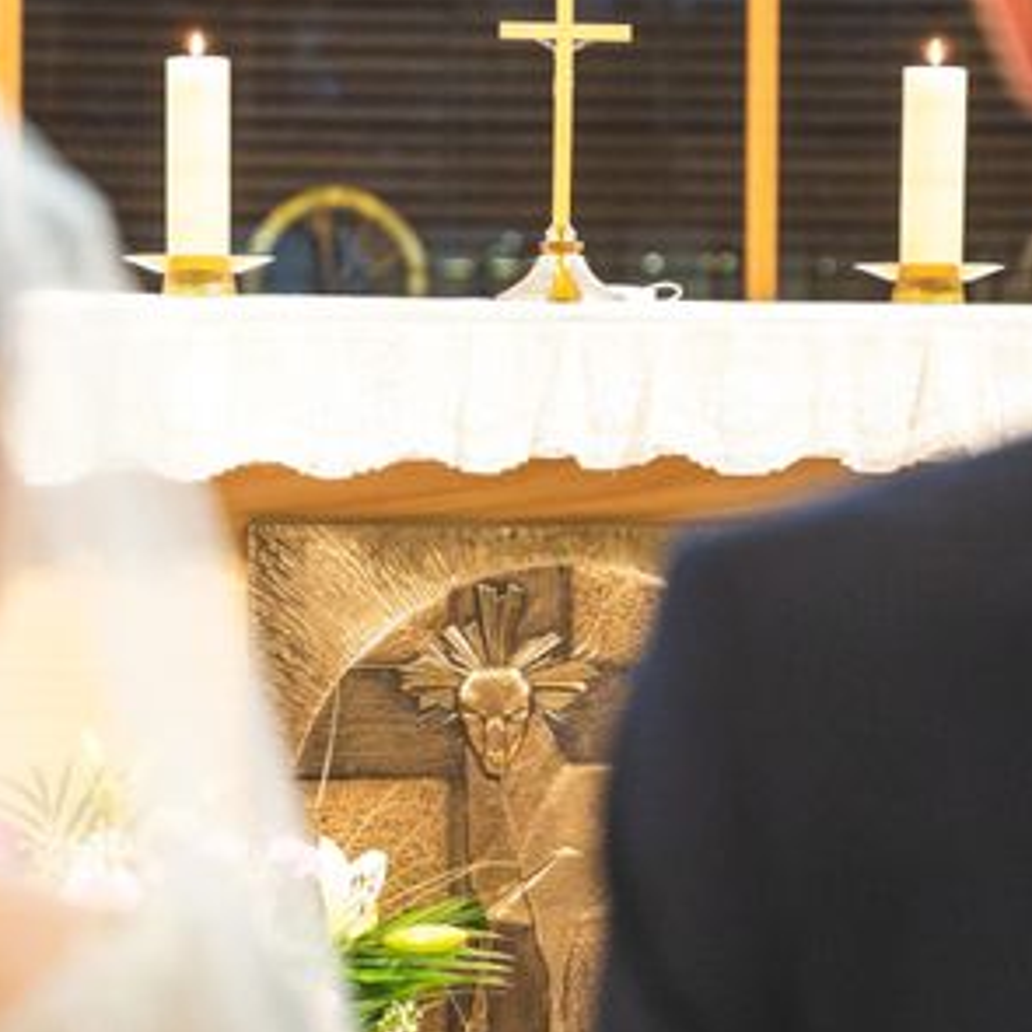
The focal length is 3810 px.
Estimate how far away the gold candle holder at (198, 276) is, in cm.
546.9
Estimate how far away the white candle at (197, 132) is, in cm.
544.5
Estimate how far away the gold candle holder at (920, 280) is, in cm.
556.2
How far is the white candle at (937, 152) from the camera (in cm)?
552.7
